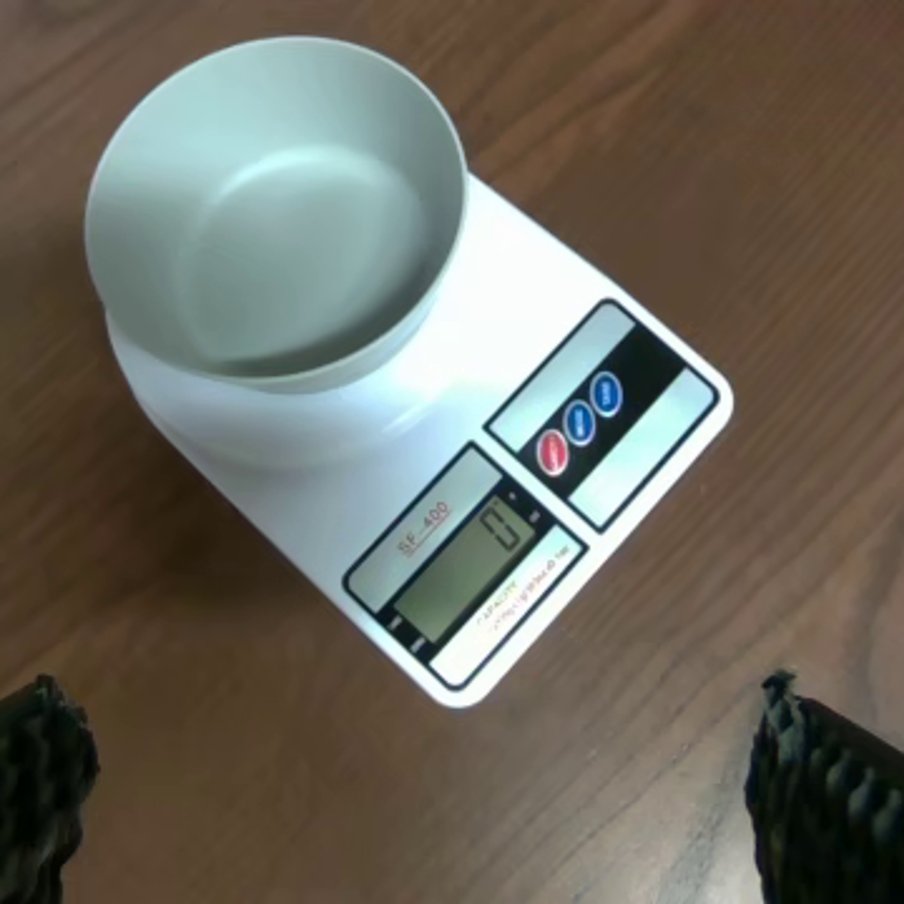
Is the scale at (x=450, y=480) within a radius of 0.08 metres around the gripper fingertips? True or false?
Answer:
False
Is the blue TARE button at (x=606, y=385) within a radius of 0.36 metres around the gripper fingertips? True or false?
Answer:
True
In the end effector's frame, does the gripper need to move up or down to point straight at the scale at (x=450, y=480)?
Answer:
Down
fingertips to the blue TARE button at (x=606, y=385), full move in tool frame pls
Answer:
Right: 0.064 metres, then down: 0.035 metres, then forward: 0.202 metres
